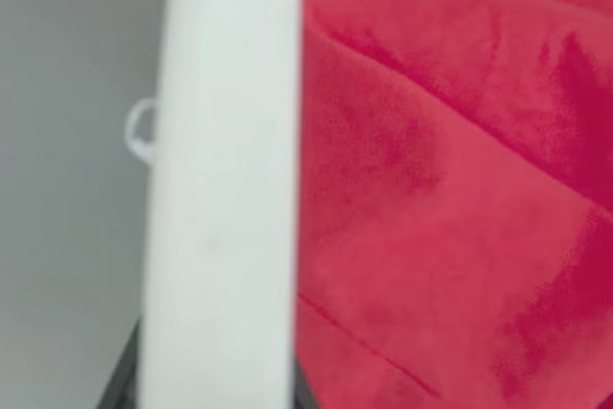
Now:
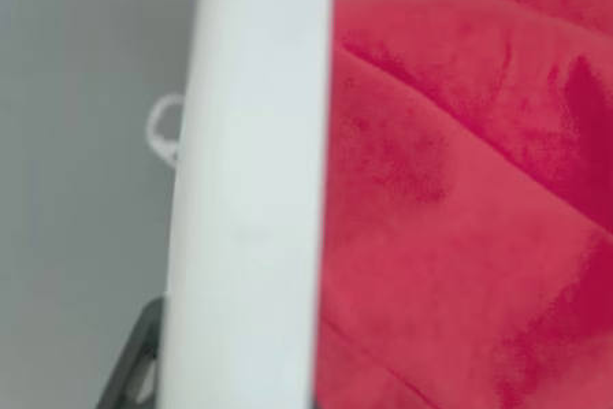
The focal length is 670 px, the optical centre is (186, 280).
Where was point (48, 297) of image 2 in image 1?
[50, 297]
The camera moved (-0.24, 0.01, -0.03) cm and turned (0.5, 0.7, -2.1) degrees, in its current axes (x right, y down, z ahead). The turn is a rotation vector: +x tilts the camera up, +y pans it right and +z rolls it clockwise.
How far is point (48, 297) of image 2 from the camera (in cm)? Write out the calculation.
Match in image 1: (50, 297)
Lens distortion: small
With the camera's turn undone = (50, 297) rotated by (-0.5, -0.7, 2.1) degrees = (41, 298)
Disparity in x = 41 - 48 = -7 px, too small to triangulate
Depth by eye ≈ 22.2 cm
